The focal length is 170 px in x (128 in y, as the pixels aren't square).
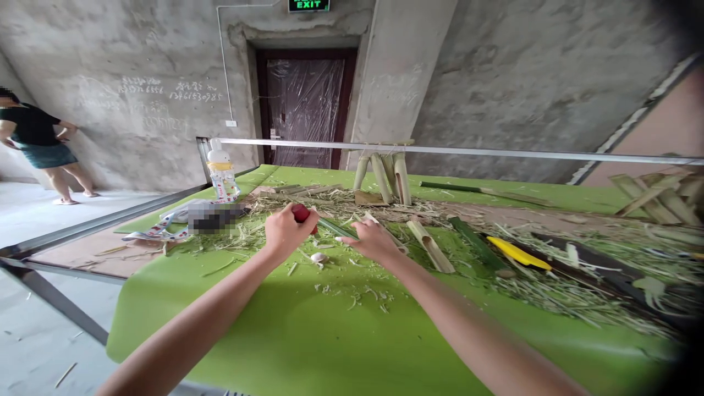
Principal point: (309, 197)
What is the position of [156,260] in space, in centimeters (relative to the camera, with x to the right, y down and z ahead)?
(-28.7, 15.7, 32.9)

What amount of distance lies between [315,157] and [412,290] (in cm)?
207.8

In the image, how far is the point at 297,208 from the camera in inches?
11.24

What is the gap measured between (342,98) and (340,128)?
0.352 meters

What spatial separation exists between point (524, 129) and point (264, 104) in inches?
111.29

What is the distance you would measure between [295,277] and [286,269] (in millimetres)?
28

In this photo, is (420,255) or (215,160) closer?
(420,255)

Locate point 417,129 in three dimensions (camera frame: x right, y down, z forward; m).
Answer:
(1.300, -1.083, 2.108)

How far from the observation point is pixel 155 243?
1.254ft

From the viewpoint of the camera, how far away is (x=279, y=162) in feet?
7.477

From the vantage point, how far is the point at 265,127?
2040 millimetres

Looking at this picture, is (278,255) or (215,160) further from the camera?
(215,160)

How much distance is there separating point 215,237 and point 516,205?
3.828ft

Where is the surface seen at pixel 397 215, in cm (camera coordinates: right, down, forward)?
(28.6, 8.0, 57.2)

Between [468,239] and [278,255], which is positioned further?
[468,239]

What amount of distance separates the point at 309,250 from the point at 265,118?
7.127 feet

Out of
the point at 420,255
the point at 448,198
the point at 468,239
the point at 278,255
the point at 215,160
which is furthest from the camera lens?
the point at 448,198

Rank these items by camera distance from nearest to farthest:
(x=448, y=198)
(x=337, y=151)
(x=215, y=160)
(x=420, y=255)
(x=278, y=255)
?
(x=278, y=255), (x=420, y=255), (x=215, y=160), (x=448, y=198), (x=337, y=151)

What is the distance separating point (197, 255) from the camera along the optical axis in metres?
0.342

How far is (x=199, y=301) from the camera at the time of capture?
220 millimetres

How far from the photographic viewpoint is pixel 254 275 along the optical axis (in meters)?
0.246

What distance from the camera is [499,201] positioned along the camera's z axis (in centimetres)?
79.4

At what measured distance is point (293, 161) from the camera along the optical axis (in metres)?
2.253
